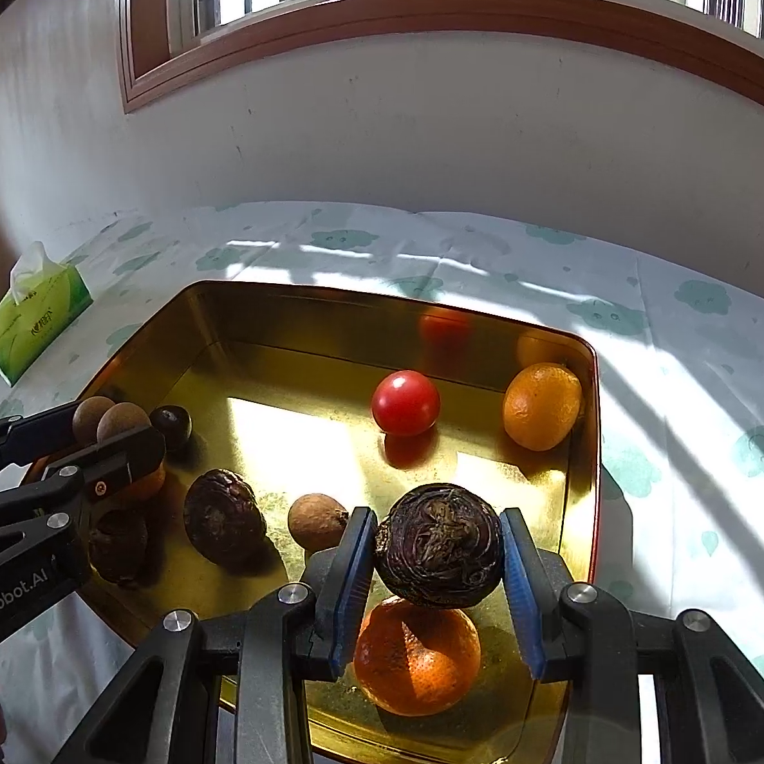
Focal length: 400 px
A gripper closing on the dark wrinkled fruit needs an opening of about 35 millimetres.
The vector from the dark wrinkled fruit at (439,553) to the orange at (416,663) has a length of 36 millimetres.
